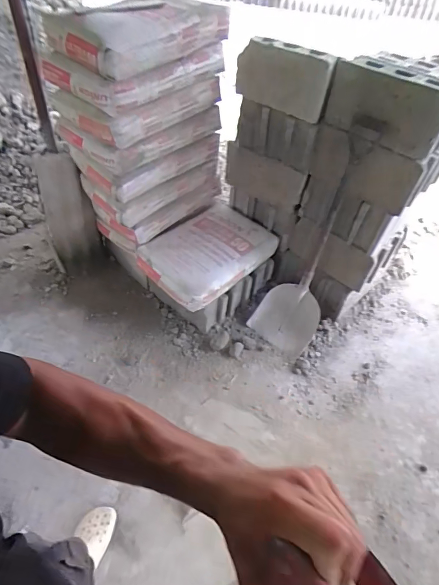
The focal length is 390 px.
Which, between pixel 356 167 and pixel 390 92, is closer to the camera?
pixel 390 92

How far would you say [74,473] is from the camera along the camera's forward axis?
1305mm

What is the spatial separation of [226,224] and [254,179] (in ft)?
0.785

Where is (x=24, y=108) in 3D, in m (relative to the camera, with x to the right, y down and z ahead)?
(-1.173, -1.110, 2.338)

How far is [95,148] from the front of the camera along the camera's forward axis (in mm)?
1412

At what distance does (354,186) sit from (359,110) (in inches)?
10.50

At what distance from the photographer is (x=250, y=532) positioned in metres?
0.253

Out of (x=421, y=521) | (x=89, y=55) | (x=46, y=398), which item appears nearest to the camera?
(x=46, y=398)

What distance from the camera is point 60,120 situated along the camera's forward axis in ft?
4.688

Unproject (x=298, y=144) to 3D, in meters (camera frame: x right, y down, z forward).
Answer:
(0.309, -0.579, 1.521)

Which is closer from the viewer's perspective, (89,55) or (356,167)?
(89,55)

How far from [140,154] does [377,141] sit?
0.834 metres

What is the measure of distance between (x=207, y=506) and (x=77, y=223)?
5.656 ft

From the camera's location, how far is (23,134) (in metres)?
2.264

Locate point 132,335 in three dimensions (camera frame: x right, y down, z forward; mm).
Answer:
(-386, 191, 1714)

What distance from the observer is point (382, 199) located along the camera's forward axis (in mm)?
1426

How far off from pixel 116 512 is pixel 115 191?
1.098 meters

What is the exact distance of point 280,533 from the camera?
237 millimetres

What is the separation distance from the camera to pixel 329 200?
1.584 m

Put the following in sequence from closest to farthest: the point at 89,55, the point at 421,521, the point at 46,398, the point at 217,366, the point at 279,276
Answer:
the point at 46,398 → the point at 89,55 → the point at 421,521 → the point at 217,366 → the point at 279,276

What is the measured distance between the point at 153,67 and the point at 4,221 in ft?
4.529

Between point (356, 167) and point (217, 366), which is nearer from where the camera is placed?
point (356, 167)

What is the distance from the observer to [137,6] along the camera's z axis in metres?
1.219
